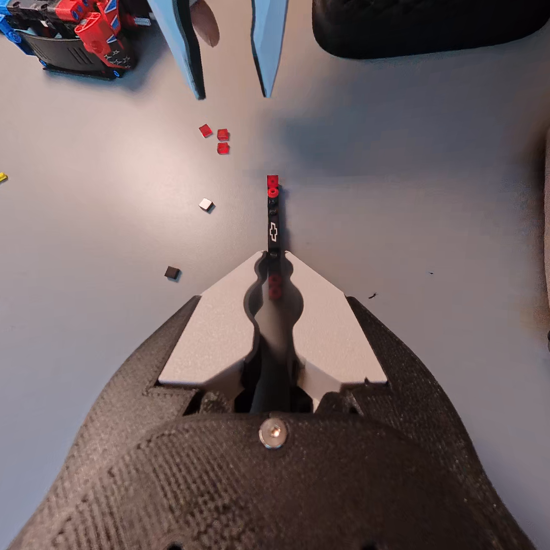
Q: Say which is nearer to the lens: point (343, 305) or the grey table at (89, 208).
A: point (343, 305)
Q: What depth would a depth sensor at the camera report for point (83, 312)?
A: 16.3 cm
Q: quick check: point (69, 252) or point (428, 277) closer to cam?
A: point (428, 277)
